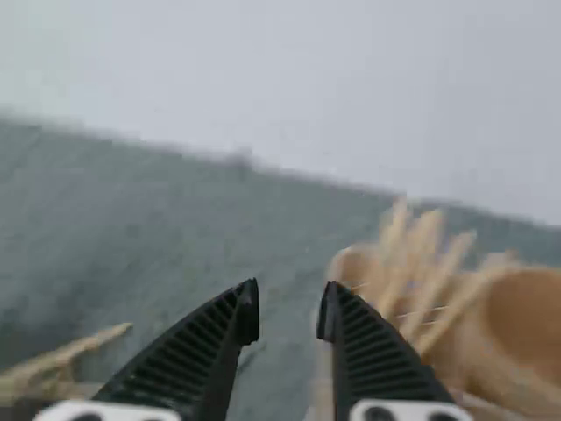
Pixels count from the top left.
Estimate how far from the lens the spot at 422,57 is. Give it in mm. Answer in JSON.

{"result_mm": 428}

Need depth of the spot at 540,162 from the camera. Give it in mm. Answer in JSON.

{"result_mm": 465}

Could you tell me how far apart the spot at 521,16 and the spot at 270,349 really are in mm? Answer in JSON.

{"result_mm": 391}

Is the spot at 112,134 at a shallower depth than the spot at 521,16? Answer in JSON.

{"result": false}

I'd like to know the distance between the spot at 422,57 and the spot at 513,227. Give it in mm. Answer in JSON.

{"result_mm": 240}

